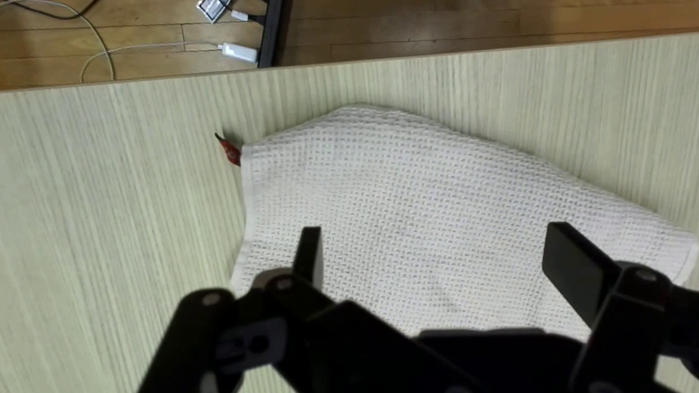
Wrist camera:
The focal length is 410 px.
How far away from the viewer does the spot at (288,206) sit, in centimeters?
31.3 centimeters, roughly.
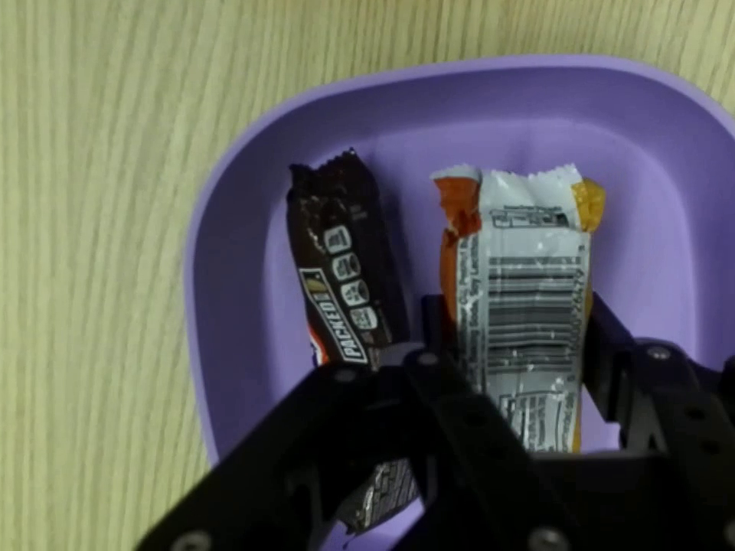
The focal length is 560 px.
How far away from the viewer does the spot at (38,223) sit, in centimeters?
21.4 centimeters, roughly.
